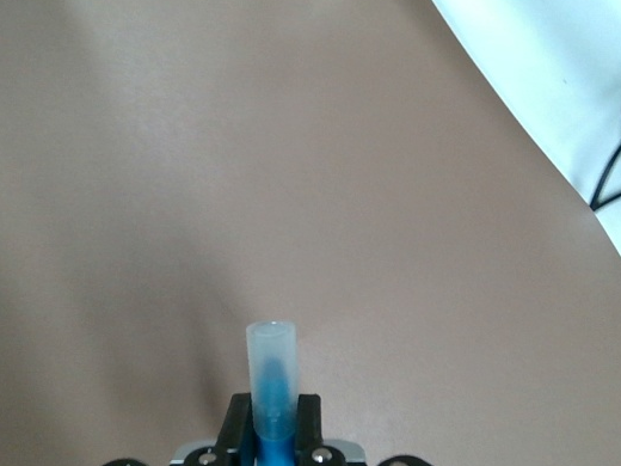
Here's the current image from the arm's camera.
Looking at this photo, what's the depth of pixel <227, 16>?
approximately 456 millimeters

Next: pixel <412, 116> or the blue marker, which is closer to the camera?
the blue marker

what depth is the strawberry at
strawberry not visible

